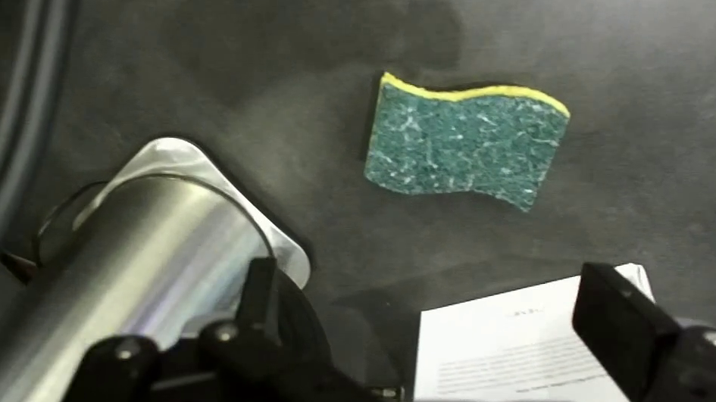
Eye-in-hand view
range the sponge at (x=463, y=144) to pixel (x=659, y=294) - 0.191 m
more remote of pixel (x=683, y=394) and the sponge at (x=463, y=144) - The sponge at (x=463, y=144)
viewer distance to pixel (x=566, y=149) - 0.364 m
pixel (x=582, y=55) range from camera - 0.333 m
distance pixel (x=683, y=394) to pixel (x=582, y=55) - 0.278 m
